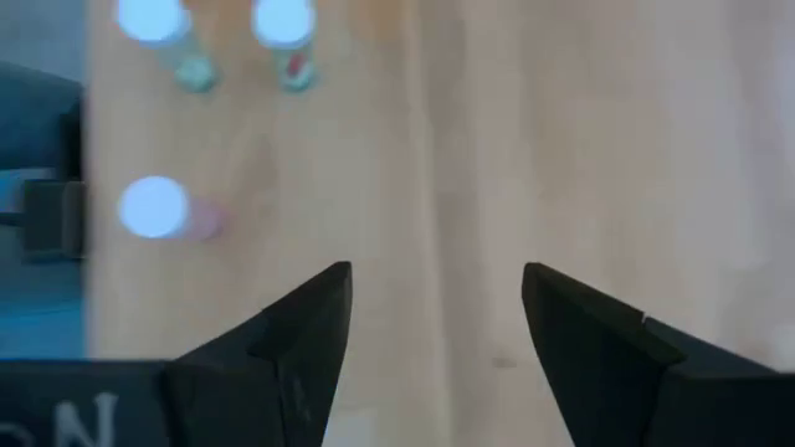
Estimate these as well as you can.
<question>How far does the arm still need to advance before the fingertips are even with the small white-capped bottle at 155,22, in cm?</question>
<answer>approx. 10 centimetres</answer>
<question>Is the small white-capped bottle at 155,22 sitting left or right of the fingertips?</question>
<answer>left</answer>
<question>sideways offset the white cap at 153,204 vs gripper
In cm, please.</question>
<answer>left: 11 centimetres</answer>
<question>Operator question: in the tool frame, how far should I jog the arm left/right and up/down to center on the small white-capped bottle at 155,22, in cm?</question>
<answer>left: 12 centimetres, then up: 8 centimetres</answer>
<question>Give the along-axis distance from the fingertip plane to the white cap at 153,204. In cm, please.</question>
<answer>approx. 6 centimetres</answer>
